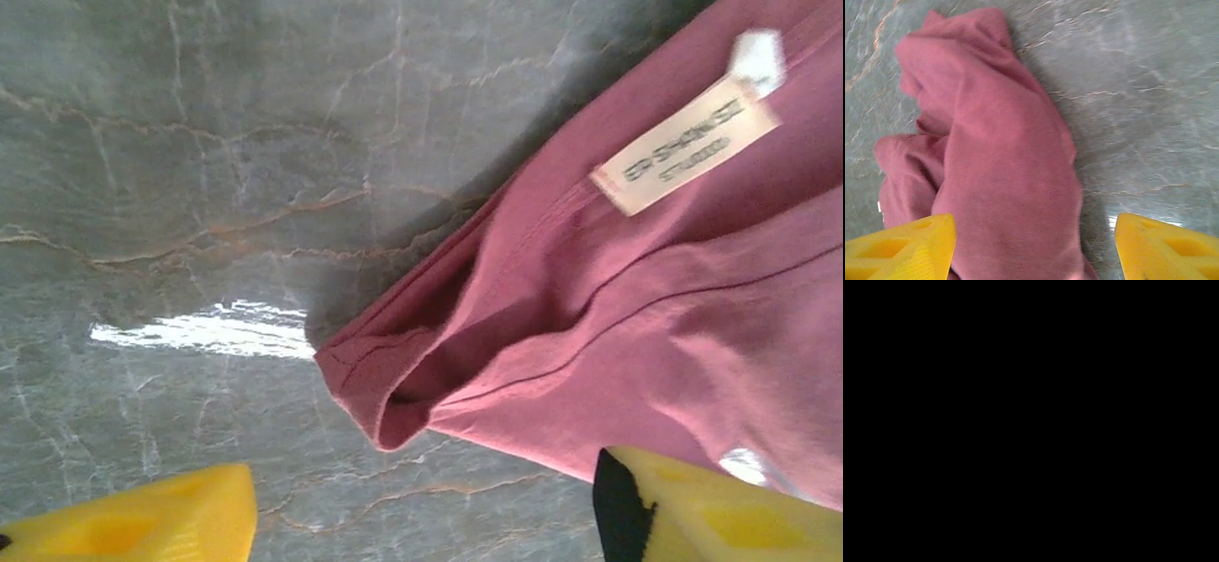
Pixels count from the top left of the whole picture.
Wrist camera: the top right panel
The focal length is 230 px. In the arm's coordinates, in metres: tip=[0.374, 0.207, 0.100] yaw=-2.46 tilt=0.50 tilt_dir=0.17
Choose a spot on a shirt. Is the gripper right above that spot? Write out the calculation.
Shirt: pixel (1003, 175)
Spot straight below the gripper: (1062, 190)
Gap right in the image ~ -0.028 m
Gap up in the image ~ 0.008 m
Image right, in the arm's axes = (cos(yaw), sin(yaw)) = (cos(-2.46), sin(-2.46)) = (-0.777, -0.630)
Image up, in the arm's axes = (-sin(yaw), cos(yaw)) = (0.630, -0.777)
Move = gap right * image right + gap up * image up = -0.028 * (-0.777, -0.630) + 0.008 * (0.630, -0.777) = (0.027, 0.011) m
Target = tip + move = (0.374, 0.207) + (0.027, 0.011) = (0.401, 0.218) m
Length of the move = sqrt(0.027**2 + 0.011**2) = 0.029 m
Lined up (within 0.02 m)? 0.029 >= 0.02, so no
